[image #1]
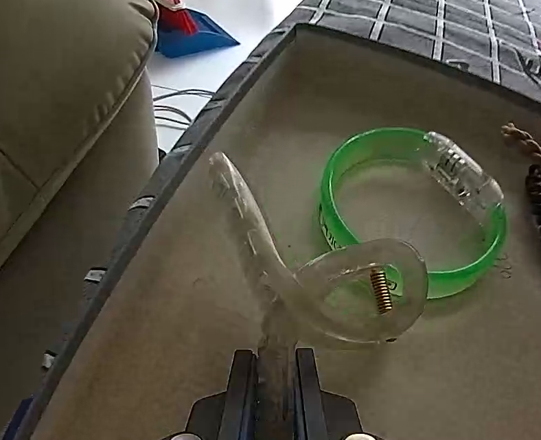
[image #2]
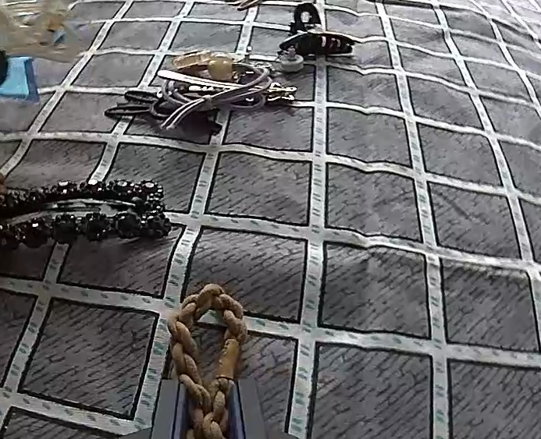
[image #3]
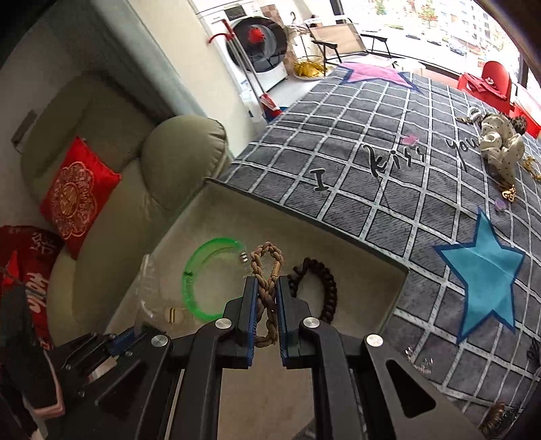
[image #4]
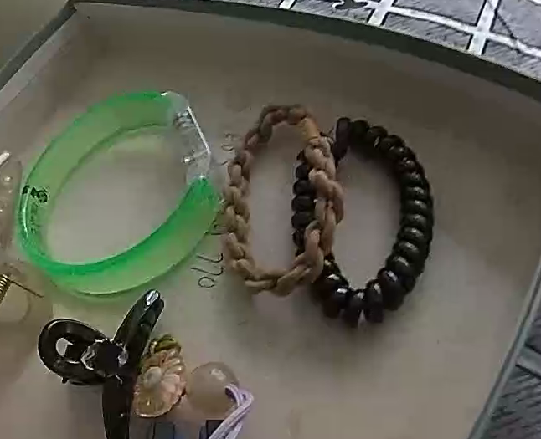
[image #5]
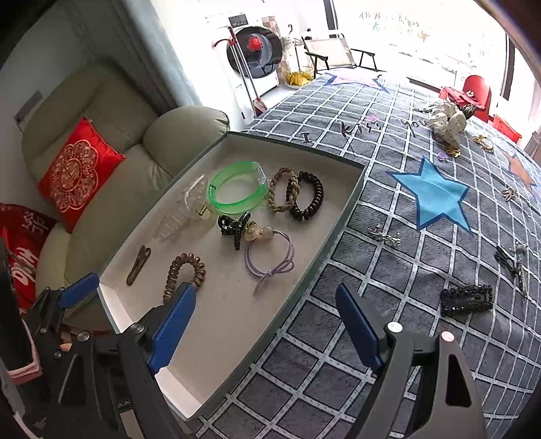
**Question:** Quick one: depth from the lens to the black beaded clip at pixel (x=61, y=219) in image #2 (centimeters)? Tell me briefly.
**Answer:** 14.9 cm or so.

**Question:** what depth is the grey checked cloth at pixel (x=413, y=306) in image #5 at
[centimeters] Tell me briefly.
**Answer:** Approximately 14.3 cm.

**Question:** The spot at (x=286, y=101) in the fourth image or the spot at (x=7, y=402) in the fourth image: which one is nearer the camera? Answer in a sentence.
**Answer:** The spot at (x=7, y=402) in the fourth image is closer to the camera.

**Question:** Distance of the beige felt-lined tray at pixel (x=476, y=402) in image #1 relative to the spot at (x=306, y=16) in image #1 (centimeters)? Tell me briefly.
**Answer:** Just about 25.6 cm.

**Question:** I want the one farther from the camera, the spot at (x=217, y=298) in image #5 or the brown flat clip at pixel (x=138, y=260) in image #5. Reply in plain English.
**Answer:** Looks like the brown flat clip at pixel (x=138, y=260) in image #5.

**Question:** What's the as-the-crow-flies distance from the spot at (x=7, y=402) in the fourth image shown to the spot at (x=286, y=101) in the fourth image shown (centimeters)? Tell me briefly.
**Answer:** Looks like 13.9 cm.

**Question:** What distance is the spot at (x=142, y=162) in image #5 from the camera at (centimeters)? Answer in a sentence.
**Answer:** That's 55.9 cm.

